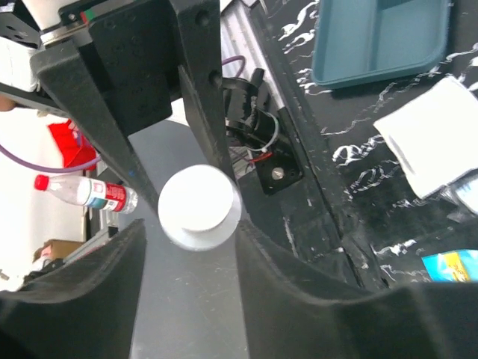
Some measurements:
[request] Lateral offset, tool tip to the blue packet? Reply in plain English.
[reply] For the blue packet: 25.1 centimetres right.
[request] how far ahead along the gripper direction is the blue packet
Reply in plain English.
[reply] Close to 4.9 centimetres.
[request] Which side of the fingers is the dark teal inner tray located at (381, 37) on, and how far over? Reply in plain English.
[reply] My estimate is 25.6 centimetres right.
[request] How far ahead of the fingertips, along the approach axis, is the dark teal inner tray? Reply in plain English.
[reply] Roughly 33.9 centimetres.
